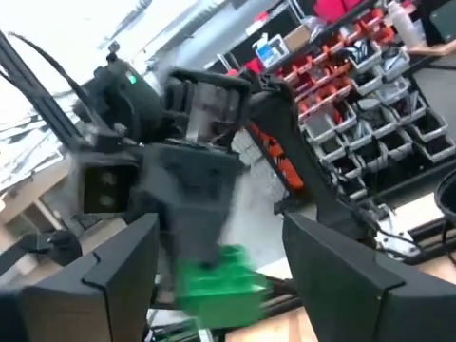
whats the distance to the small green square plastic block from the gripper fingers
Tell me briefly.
Approximately 2 in.
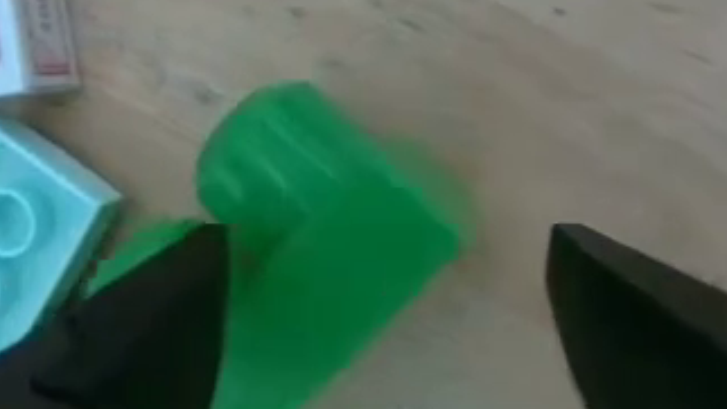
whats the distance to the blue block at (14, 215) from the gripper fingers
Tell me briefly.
Approximately 3 in.
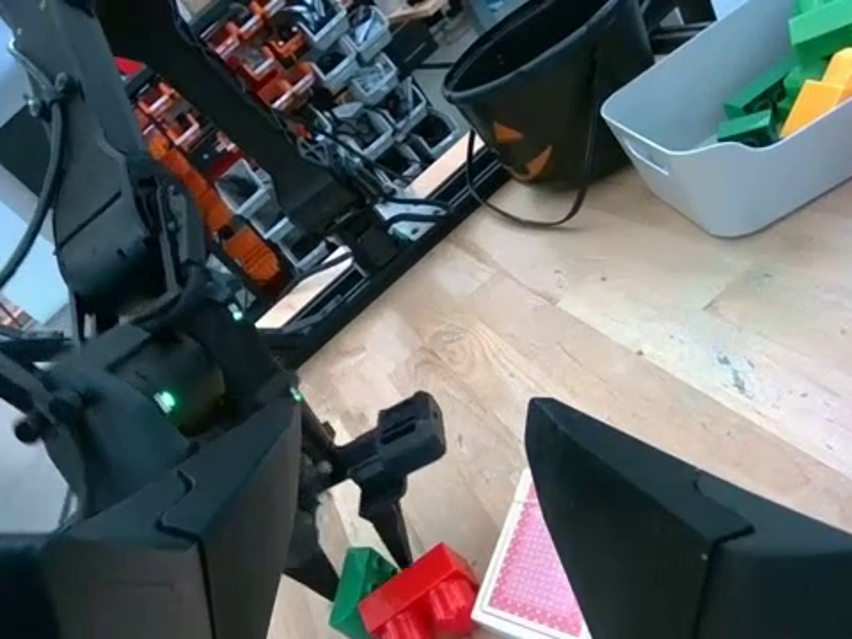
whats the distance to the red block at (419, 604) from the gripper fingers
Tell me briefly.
Approximately 10 in.
